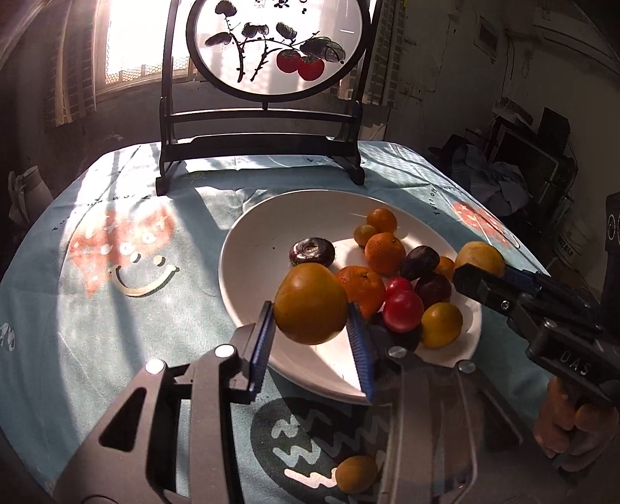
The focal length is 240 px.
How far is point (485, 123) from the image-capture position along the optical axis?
1105mm

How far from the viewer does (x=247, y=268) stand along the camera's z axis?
0.669 ft

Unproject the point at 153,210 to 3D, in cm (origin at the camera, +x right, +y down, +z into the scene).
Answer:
(-21.1, -4.8, 26.8)

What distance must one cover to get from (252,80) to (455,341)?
451mm

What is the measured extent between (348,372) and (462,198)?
1.443 ft

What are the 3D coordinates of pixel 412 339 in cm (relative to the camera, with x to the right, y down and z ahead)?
(7.8, 7.1, 15.9)

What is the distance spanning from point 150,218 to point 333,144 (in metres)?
0.35

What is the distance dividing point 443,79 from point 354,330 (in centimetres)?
146.6

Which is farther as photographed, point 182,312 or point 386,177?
point 386,177

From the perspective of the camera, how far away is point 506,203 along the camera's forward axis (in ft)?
2.45

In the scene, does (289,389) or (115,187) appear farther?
(115,187)

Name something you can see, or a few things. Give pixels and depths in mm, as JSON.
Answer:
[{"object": "round orange-yellow fruit", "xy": [310, 299], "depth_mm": 108}, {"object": "blue printed tablecloth", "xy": [116, 310], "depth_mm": 156}, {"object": "white plate", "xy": [264, 229], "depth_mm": 249}]

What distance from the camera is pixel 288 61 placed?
304mm

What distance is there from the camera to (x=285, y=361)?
13.3 cm

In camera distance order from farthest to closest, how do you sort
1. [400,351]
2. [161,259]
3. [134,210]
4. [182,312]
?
[134,210] > [161,259] > [182,312] > [400,351]

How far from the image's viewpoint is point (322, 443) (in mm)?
118

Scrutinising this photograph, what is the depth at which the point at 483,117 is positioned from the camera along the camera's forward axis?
3.554 ft

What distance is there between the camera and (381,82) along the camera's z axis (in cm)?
78.0
